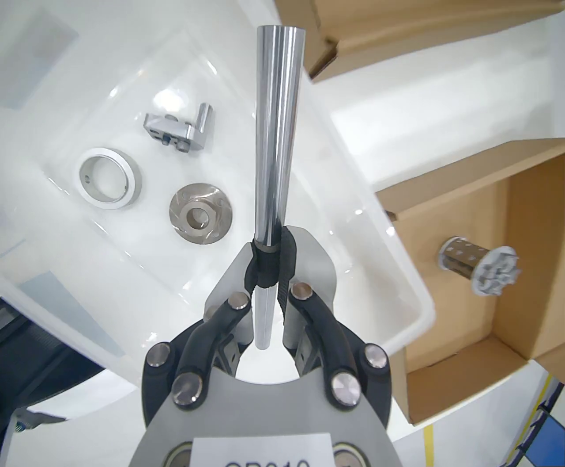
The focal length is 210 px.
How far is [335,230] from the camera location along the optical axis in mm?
232

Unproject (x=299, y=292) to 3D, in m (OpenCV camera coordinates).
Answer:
(0.009, 0.024, 0.083)

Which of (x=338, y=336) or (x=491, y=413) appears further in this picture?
(x=491, y=413)

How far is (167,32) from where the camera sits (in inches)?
6.07

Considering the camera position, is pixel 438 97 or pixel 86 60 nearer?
pixel 86 60

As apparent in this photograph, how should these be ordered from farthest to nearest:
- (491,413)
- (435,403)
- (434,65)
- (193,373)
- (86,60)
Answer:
(491,413), (435,403), (434,65), (86,60), (193,373)

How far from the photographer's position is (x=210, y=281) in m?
0.236

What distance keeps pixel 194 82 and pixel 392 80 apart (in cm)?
18.4

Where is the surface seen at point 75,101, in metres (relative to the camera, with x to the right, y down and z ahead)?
(-0.164, -0.106, 0.160)

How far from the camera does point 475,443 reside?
5.614ft

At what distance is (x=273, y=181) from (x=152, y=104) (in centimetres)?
15.5

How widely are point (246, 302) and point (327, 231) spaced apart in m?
0.170

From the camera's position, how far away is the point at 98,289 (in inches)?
8.41

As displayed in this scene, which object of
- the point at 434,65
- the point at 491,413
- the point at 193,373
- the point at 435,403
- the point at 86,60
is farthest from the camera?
the point at 491,413

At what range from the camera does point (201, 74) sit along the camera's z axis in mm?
172

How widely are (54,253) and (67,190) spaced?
0.066 m

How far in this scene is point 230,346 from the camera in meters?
0.076

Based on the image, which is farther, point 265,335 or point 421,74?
point 421,74

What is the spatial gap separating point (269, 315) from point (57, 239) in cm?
21.6

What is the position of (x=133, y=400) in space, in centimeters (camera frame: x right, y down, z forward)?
(-18.3, 21.4, 25.7)

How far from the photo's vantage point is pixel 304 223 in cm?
23.1

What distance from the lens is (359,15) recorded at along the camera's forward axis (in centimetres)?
16.7

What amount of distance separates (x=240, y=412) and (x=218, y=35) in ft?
0.767
